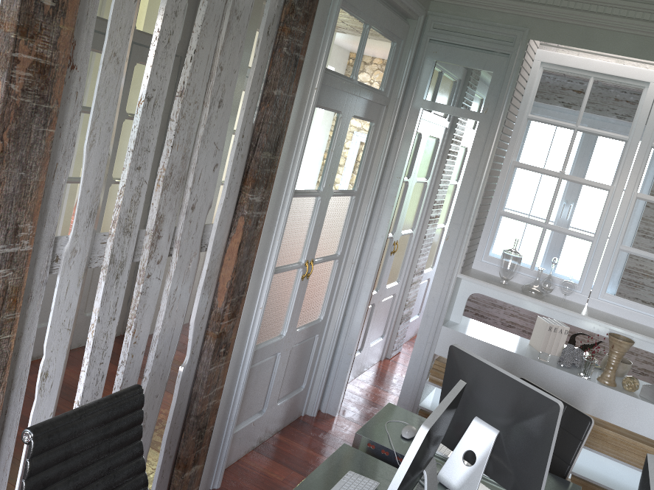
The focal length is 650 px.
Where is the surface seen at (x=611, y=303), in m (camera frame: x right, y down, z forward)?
(1.74, 0.35, 4.04)

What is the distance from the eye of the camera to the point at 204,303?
9.17 feet

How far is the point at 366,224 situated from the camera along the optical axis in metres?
4.14

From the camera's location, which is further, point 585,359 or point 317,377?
point 317,377

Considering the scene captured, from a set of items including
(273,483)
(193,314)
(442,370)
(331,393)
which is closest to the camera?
(193,314)

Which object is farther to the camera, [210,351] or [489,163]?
[489,163]

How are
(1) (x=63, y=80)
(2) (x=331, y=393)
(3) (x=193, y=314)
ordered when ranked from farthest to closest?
(2) (x=331, y=393) > (3) (x=193, y=314) > (1) (x=63, y=80)

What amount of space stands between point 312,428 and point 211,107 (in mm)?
2516

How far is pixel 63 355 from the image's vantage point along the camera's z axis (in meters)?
2.11

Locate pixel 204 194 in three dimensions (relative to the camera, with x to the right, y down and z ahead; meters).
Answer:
(-0.48, -0.20, 2.53)

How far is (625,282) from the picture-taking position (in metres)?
4.01

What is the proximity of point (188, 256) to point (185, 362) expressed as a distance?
1.74ft

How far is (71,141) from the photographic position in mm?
1840

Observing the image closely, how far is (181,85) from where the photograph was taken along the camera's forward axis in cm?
221

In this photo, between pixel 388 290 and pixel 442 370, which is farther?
pixel 388 290

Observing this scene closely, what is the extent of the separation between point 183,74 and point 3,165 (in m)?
0.78

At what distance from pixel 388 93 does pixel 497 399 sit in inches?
85.3

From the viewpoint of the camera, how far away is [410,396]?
4.24 m

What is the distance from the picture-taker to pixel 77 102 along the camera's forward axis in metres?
1.82

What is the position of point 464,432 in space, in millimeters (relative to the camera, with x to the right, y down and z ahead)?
(520, 706, 2513)

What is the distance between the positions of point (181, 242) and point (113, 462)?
2.85 ft

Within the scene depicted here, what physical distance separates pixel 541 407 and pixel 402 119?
90.5 inches

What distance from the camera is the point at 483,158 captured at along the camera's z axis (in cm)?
392
